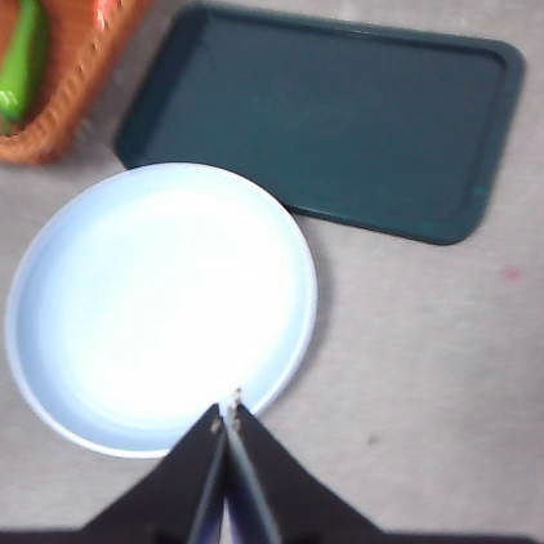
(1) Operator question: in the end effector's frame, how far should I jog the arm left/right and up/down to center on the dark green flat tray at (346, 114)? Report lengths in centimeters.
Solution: 9 cm to the right, 5 cm up
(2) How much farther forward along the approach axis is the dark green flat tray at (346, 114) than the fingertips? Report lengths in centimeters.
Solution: Approx. 32 cm
